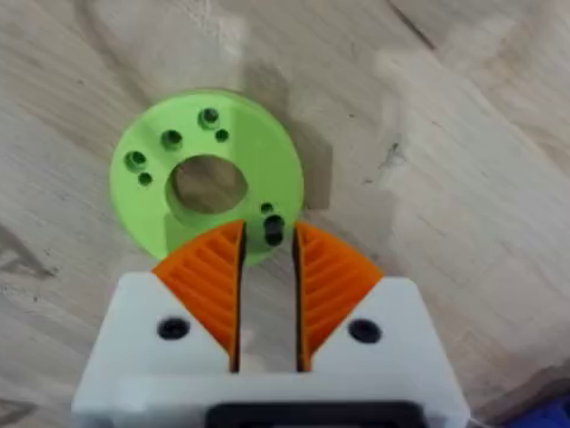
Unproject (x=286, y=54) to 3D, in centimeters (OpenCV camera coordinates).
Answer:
(0.1, -7.0, 19.0)

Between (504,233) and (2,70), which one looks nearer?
(2,70)

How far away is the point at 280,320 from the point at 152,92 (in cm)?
14.3

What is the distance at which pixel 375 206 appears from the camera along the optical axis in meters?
0.23

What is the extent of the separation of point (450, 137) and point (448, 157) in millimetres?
10

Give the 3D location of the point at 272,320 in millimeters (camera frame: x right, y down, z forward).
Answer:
(-7, 62, 252)

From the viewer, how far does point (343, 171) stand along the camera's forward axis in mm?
215

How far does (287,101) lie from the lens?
0.20 m

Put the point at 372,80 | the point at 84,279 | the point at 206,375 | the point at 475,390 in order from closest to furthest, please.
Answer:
the point at 206,375, the point at 372,80, the point at 84,279, the point at 475,390

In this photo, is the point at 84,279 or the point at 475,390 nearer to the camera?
the point at 84,279

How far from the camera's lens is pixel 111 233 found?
0.22 meters

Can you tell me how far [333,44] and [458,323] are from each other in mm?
177

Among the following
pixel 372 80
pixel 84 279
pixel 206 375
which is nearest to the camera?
pixel 206 375

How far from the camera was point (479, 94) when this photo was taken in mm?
204

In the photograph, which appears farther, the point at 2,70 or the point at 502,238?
the point at 502,238

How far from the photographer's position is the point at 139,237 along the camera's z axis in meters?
0.18

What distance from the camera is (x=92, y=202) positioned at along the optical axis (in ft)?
0.70

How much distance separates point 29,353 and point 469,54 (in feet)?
0.94

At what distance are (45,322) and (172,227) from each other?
0.12 meters

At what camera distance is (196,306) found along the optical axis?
0.15 metres

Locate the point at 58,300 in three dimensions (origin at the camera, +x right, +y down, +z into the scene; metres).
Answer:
(-0.127, 0.048, 0.237)

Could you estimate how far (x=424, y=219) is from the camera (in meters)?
0.23

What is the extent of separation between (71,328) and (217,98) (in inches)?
6.47
